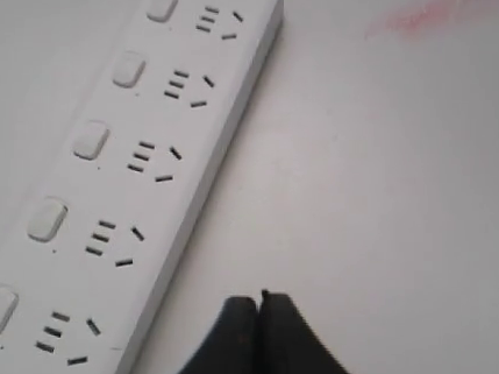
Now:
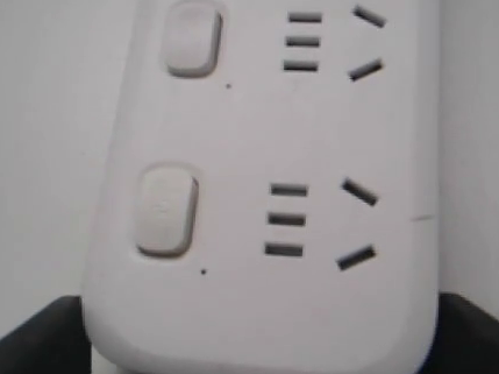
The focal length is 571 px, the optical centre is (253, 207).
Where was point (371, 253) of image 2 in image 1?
[85, 360]
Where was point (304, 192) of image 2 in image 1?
[67, 320]
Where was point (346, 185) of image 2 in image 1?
[88, 321]
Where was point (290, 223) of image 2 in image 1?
[53, 334]
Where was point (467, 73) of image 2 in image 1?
[210, 265]
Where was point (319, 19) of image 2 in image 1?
[113, 227]
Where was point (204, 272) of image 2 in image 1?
[2, 348]
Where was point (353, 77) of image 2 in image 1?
[117, 264]
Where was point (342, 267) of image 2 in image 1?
[69, 363]
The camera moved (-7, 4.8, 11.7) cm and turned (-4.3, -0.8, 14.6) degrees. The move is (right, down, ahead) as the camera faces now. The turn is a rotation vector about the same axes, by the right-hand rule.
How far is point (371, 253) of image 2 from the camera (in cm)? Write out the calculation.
In image 1: (85, 360)
Lens distortion: small
Without the rotation = (85, 360) rotated by (4.3, 0.8, -14.6) degrees = (134, 350)
Shift in x = 134 - 371 = -237 px
Pixels from centre = 134 - 253 = -119 px
Depth = (focal length × move right - pixels from centre × move ahead) / shift = (571 × (-7) - (-119) × 11.7) / (-237) = (-3997 - (-1392.3)) / (-237) = -2604.7 / (-237) = 11.0 cm
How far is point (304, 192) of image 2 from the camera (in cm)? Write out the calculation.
In image 1: (67, 320)
Lens distortion: small
Without the rotation = (67, 320) rotated by (4.3, 0.8, -14.6) degrees = (107, 317)
Shift in x = 107 - 304 = -197 px
Pixels from centre = 107 - 253 = -146 px
Depth = (focal length × move right - pixels from centre × move ahead) / shift = (571 × (-7) - (-146) × 11.7) / (-197) = (-3997 - (-1708.2)) / (-197) = -2288.8 / (-197) = 11.6 cm
